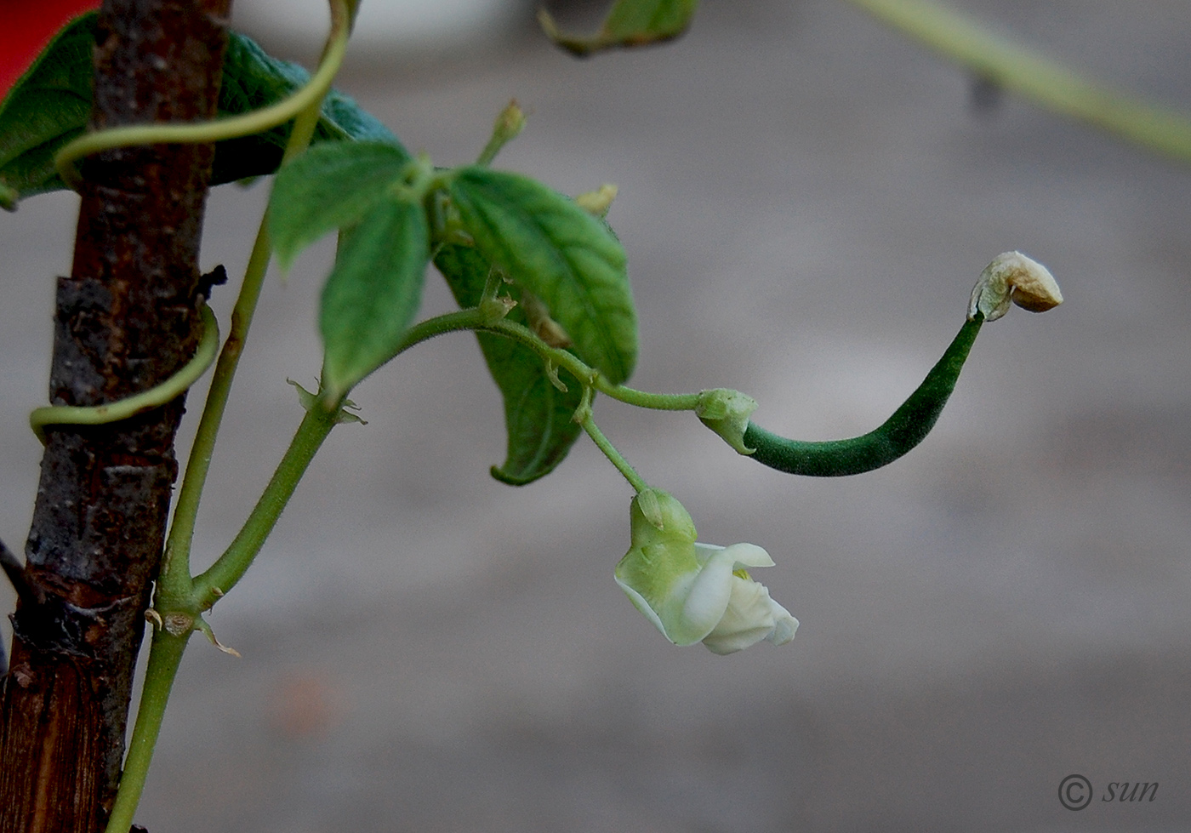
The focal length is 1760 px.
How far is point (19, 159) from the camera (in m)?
0.194
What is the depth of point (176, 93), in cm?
16.1
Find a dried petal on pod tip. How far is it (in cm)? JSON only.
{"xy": [1014, 288], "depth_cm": 17.9}
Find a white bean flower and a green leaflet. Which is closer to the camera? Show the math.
White bean flower: pixel (697, 582), depth ~ 18.3 cm
Green leaflet: pixel (515, 381), depth ~ 21.1 cm
Compare the depths: 18.3 < 21.1
Closer: white bean flower
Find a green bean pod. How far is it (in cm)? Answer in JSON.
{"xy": [878, 437], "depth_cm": 17.5}
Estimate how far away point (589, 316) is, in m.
0.156
